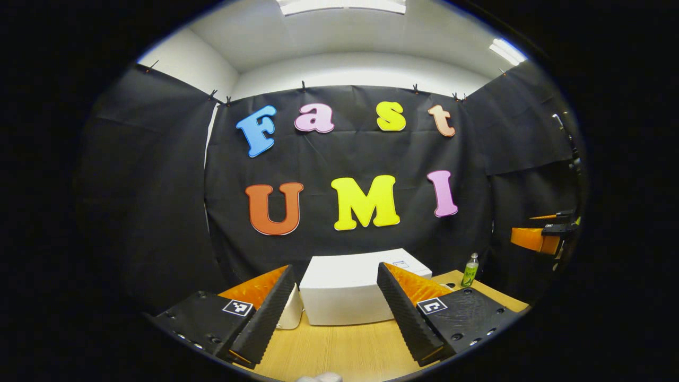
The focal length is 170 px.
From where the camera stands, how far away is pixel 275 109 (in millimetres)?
828

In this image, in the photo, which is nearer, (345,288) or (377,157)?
(345,288)

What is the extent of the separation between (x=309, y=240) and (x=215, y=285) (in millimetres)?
634

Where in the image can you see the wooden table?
(329, 350)

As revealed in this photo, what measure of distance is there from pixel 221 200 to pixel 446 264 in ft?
4.32

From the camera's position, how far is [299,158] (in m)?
0.82

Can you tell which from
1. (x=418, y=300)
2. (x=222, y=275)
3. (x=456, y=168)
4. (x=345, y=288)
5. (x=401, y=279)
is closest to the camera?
(x=418, y=300)

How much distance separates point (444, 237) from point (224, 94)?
1.77 meters

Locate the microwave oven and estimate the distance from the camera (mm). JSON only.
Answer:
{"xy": [347, 286], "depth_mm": 385}

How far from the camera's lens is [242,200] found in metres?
0.77

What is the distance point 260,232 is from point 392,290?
782 mm

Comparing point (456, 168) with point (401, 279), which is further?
point (456, 168)

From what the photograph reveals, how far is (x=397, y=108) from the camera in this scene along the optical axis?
0.87 metres

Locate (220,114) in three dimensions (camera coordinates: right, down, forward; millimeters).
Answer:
(-770, -590, 799)

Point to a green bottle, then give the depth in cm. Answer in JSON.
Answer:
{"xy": [469, 269], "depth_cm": 45.6}

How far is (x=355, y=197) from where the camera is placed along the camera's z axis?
0.81 metres

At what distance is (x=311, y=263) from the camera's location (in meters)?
0.57

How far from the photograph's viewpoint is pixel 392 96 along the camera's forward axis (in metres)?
0.88

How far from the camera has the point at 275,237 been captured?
75.2 centimetres

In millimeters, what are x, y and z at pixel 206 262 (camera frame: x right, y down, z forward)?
(-675, 405, 603)
